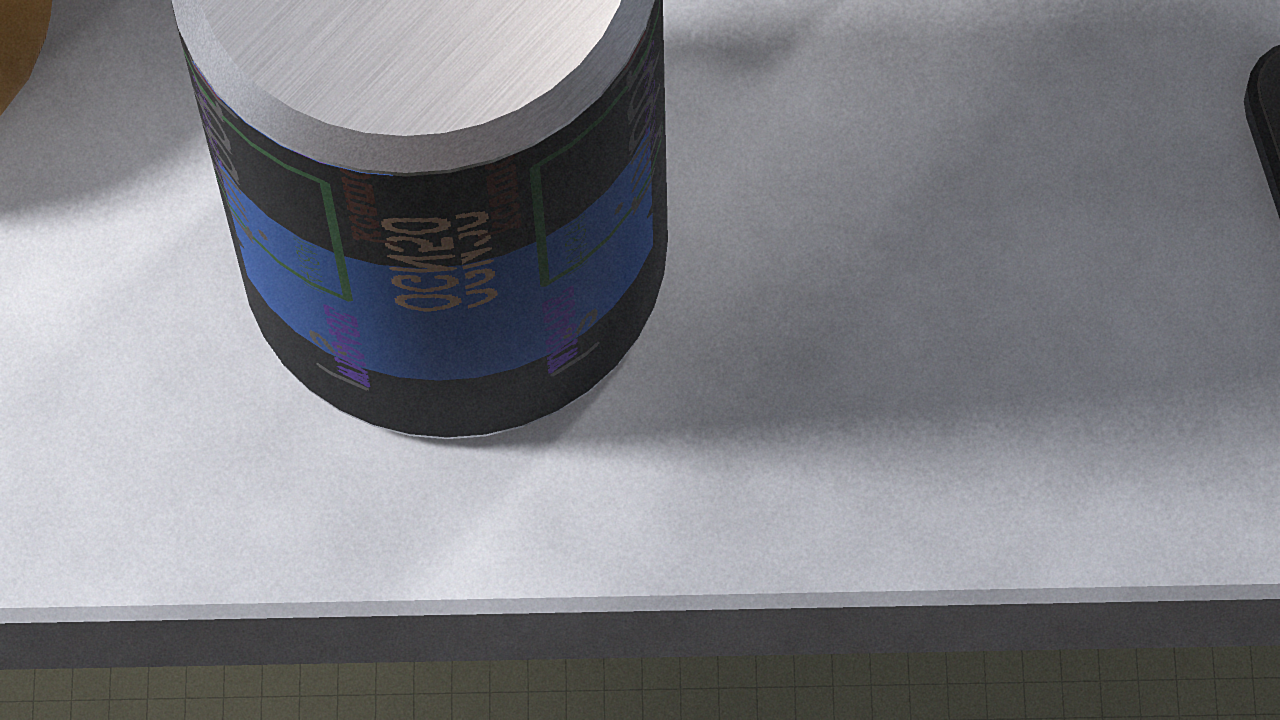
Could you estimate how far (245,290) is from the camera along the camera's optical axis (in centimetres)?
67.0

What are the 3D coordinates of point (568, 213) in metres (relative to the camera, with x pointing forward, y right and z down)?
(0.603, -0.011, -0.022)

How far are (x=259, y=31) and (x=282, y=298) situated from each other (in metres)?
0.07

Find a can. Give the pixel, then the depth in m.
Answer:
(439,195), 0.581 m

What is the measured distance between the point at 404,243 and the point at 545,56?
4.0cm

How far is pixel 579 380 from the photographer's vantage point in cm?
66.2

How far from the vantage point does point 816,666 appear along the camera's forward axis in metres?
1.58

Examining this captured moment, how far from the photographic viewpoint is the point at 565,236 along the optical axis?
1.999 ft

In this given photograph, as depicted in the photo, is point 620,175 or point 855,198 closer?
point 620,175

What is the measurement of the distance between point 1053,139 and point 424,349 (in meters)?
0.13

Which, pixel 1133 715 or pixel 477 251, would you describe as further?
pixel 1133 715

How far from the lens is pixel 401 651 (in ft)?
2.22

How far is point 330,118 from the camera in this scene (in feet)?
1.88

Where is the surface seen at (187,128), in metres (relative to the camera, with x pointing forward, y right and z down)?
(0.696, -0.080, -0.041)

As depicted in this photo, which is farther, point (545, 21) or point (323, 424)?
point (323, 424)

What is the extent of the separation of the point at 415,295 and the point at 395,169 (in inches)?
1.71

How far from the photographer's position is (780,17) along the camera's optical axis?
703 mm

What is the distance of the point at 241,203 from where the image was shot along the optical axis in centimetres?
61.5
